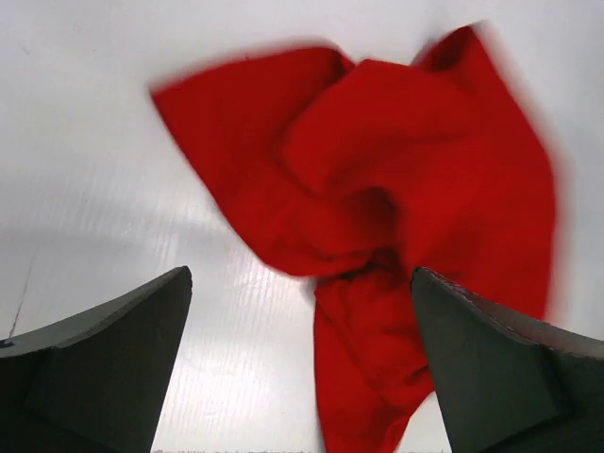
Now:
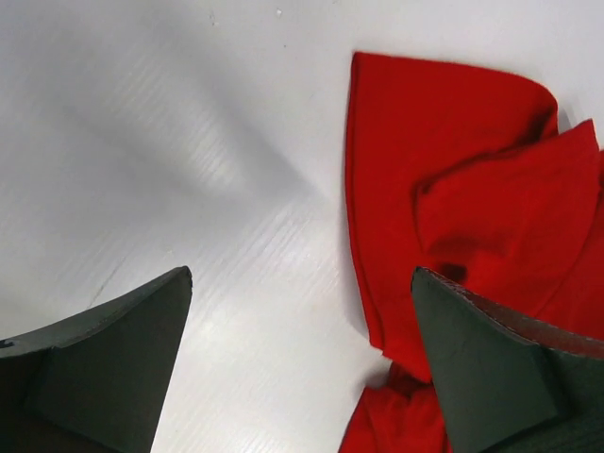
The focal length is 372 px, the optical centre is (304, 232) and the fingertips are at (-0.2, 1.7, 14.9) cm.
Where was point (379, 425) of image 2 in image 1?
[332, 312]
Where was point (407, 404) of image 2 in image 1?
[348, 284]
